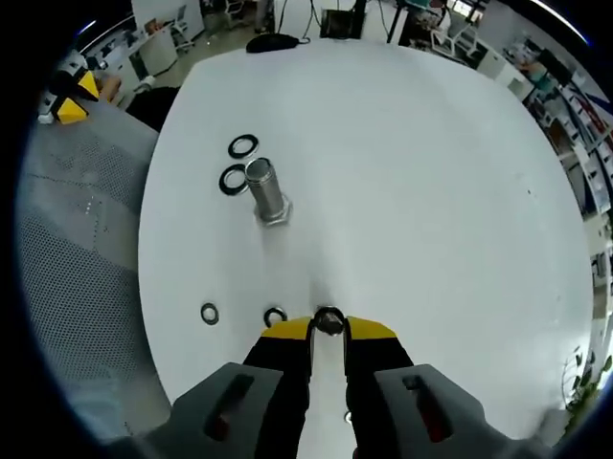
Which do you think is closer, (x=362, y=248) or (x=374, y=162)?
(x=362, y=248)

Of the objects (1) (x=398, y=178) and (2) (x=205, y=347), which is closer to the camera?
(2) (x=205, y=347)

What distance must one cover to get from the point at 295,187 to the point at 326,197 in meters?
0.03

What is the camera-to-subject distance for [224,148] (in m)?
0.20

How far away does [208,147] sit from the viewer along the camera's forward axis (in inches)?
7.89

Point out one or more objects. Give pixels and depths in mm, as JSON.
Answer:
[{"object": "stud", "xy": [264, 190], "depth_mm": 125}, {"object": "washer", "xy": [329, 320], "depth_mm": 123}]

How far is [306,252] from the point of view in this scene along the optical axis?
0.17 m

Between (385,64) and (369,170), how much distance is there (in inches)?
11.77

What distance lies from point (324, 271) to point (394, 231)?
2.89 inches

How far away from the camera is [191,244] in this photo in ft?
0.54

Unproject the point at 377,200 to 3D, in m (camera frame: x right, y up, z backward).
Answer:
(0.055, 0.028, -0.188)

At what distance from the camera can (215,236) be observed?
0.17 meters

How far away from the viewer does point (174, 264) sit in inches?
6.18

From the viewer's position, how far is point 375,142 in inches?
8.32

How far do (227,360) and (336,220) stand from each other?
0.16 metres

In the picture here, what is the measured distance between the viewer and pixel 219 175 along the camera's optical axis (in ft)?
0.62

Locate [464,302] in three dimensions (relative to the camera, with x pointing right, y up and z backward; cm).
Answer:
(14.7, -7.5, -15.9)
